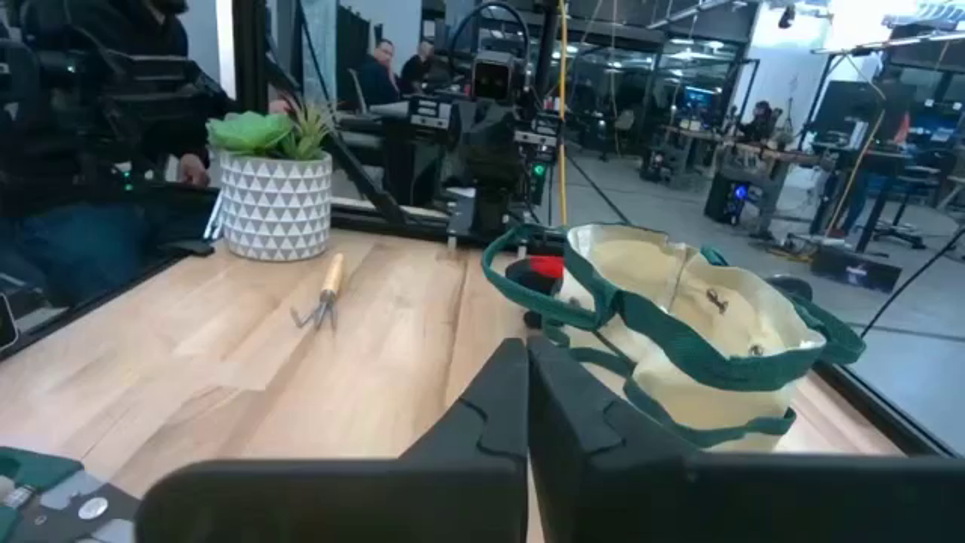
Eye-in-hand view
Q: how much to nudge the hand left or right for the bag located at (685, 332)
A: right by 3.4 in
Q: what's the forward distance to the bag located at (685, 332) from the fingertips along the gripper's axis
A: 4.3 in
